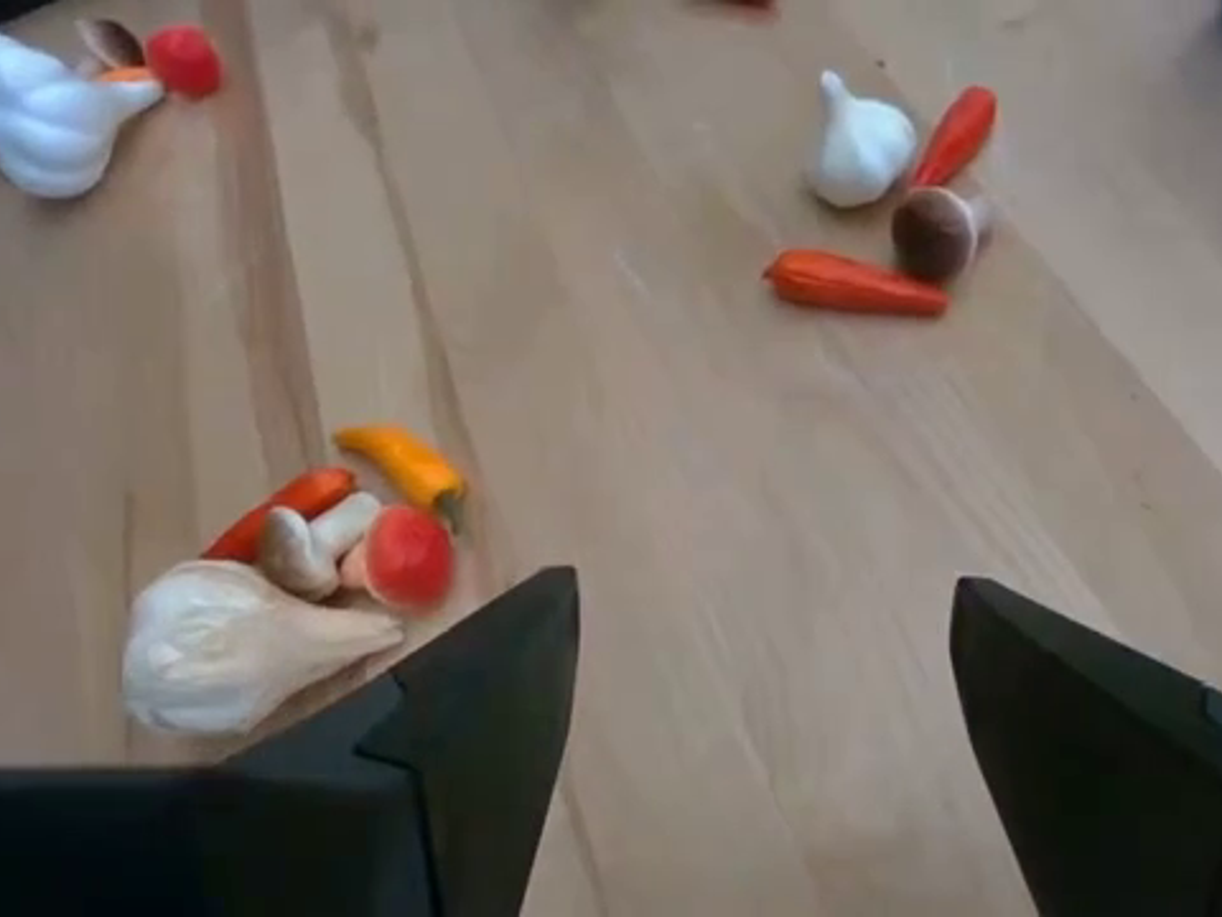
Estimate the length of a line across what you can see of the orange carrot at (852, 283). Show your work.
Physical span ≈ 5.5 cm
Edges: (767, 272), (946, 297)
Apparent span = √((946 − 767)² + (297 − 272)²) = 181 px
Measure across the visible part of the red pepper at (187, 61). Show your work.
Physical span ≈ 3.0 cm
Edges: (155, 77), (212, 49)
Apparent span = √((212 − 155)² + (77 − 49)²) = 64 px
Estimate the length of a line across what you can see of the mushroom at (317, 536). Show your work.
Physical span ≈ 2.4 cm
Edges: (271, 511), (345, 551)
Apparent span = √((345 − 271)² + (551 − 511)²) = 84 px
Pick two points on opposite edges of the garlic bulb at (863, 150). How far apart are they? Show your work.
Physical span ≈ 3.2 cm
Edges: (856, 204), (870, 100)
Apparent span = √((870 − 856)² + (204 − 100)²) = 105 px
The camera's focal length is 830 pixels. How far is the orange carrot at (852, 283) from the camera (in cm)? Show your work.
Depth = focal length × physical span ÷ apparent span = 830 × 5.5 ÷ 181 = 25.2 cm
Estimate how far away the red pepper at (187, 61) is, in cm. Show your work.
Depth = focal length × physical span ÷ apparent span = 830 × 3.0 ÷ 64 = 38.9 cm
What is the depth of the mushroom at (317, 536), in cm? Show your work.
Depth = focal length × physical span ÷ apparent span = 830 × 2.4 ÷ 84 = 23.7 cm
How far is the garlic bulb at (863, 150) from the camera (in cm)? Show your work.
Depth = focal length × physical span ÷ apparent span = 830 × 3.2 ÷ 105 = 25.3 cm
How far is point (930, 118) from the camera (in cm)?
29.2
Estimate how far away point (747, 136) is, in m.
0.304
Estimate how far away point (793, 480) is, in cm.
23.7
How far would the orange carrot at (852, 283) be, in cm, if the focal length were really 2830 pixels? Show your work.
Depth = focal length × physical span ÷ apparent span = 2830 × 5.5 ÷ 181 = 86.0 cm
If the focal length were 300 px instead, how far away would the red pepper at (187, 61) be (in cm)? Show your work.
Depth = focal length × physical span ÷ apparent span = 300 × 3.0 ÷ 64 = 14.1 cm
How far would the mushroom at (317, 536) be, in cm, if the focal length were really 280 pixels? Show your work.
Depth = focal length × physical span ÷ apparent span = 280 × 2.4 ÷ 84 = 8.0 cm
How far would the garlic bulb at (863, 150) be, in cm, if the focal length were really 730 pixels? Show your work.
Depth = focal length × physical span ÷ apparent span = 730 × 3.2 ÷ 105 = 22.2 cm
